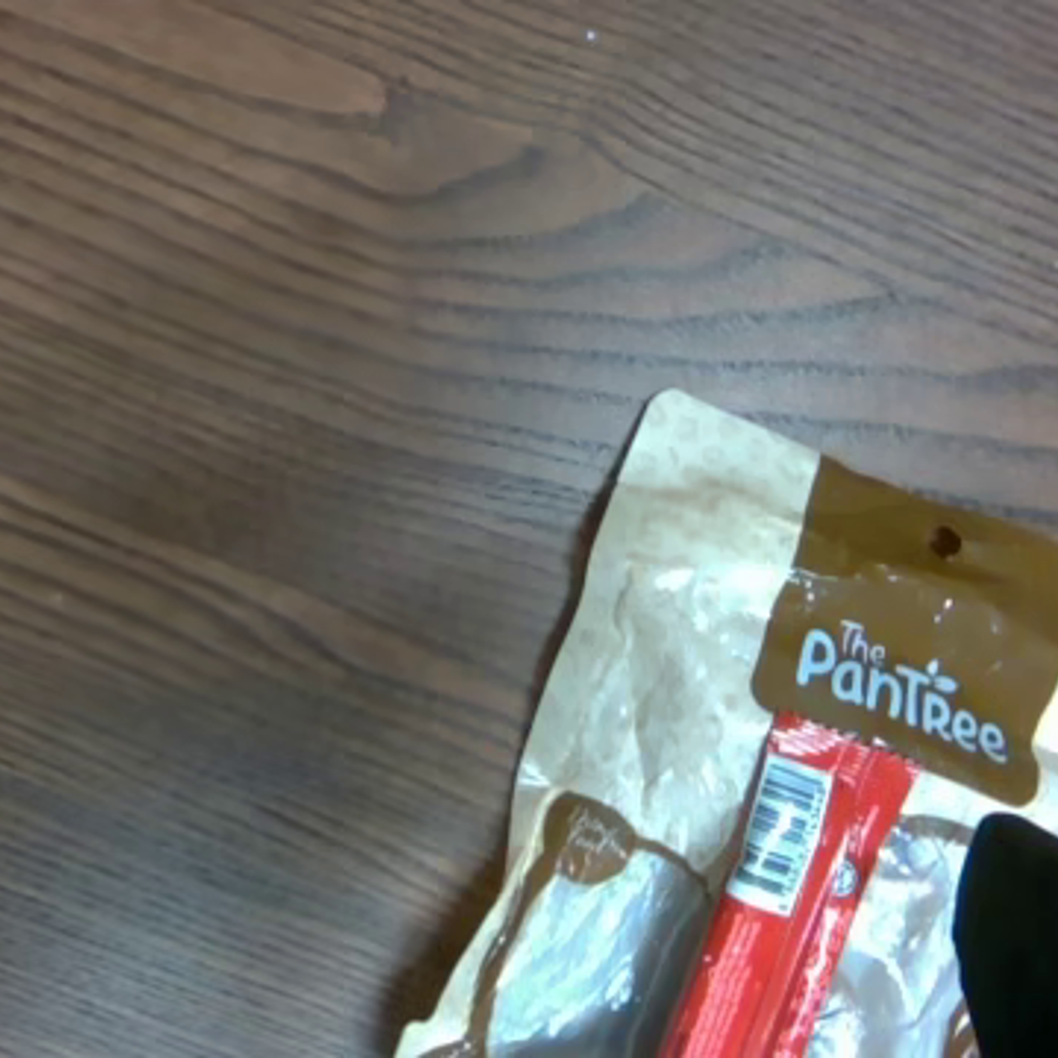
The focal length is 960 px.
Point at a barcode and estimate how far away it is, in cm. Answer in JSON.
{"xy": [794, 789], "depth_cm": 20.9}
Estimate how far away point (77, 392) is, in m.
0.233
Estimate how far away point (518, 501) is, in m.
0.236
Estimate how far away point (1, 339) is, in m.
0.232
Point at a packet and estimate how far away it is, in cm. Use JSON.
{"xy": [839, 603], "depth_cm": 21.9}
